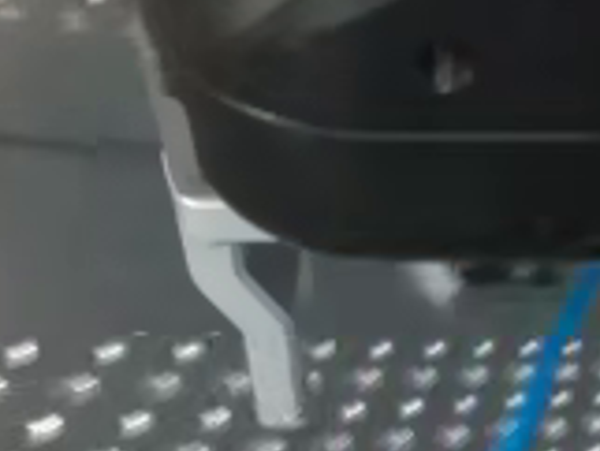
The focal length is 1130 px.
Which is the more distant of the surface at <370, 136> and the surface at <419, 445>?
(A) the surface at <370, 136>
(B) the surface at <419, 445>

(B)

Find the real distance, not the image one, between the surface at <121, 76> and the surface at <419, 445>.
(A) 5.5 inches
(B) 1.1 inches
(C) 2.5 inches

(A)

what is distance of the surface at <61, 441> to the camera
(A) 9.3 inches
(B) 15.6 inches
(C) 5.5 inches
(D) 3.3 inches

(A)

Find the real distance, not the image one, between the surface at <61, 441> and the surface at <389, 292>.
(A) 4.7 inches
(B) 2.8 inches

(A)

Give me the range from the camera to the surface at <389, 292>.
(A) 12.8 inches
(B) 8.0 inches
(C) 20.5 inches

(A)

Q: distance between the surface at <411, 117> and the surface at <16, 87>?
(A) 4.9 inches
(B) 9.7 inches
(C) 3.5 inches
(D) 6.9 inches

(B)

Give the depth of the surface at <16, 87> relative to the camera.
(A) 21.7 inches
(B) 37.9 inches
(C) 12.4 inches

(C)

